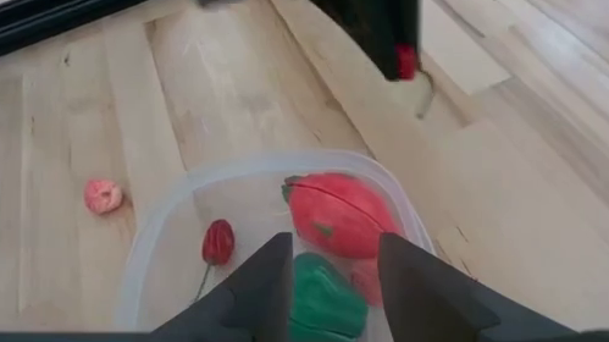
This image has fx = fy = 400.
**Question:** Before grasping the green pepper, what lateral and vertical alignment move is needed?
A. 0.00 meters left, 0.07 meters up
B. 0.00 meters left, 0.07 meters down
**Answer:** B

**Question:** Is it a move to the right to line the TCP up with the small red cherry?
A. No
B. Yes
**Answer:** A

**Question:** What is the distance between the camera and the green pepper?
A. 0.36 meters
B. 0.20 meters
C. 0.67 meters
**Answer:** B

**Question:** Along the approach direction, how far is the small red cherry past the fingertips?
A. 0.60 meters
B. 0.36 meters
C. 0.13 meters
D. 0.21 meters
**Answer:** C

